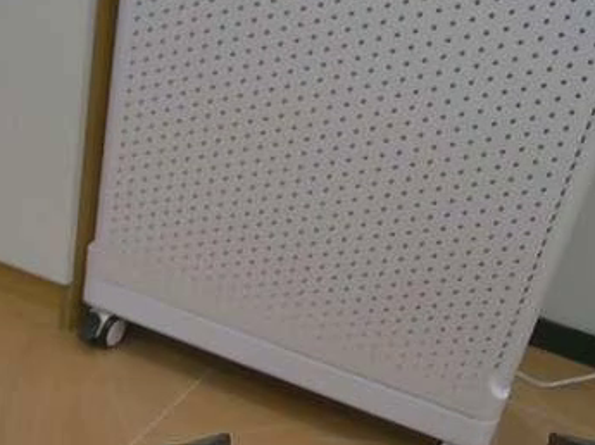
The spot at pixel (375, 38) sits 70.2 cm from the camera.
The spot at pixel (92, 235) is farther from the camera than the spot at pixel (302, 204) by 13.0 cm.
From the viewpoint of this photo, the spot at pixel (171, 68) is 79.4 cm away.
